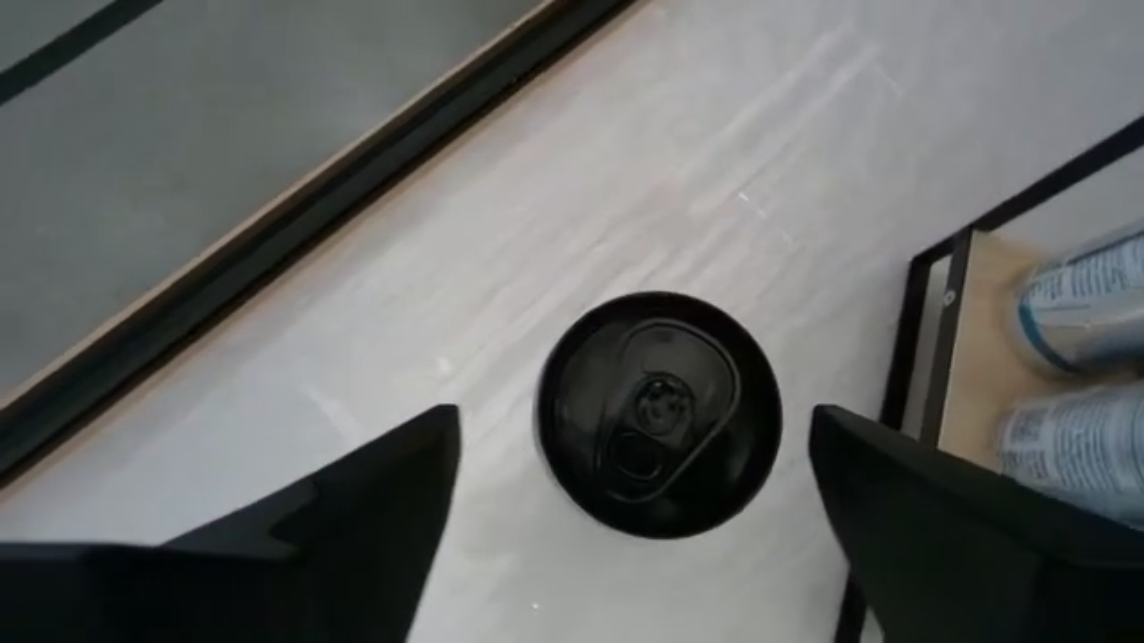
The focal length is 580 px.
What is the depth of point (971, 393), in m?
0.238
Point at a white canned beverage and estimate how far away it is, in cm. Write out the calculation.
Location: (1078, 320)
Edge pixels: (1078, 249), (1078, 370)
Size in the image = 370 - 249 = 121 px
True size ≈ 4.6 cm
Distance from the camera = focal length × true size / size in the image = 580 × 4.6 / 121 = 22.0 cm
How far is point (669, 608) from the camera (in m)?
0.259
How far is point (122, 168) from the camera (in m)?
1.135
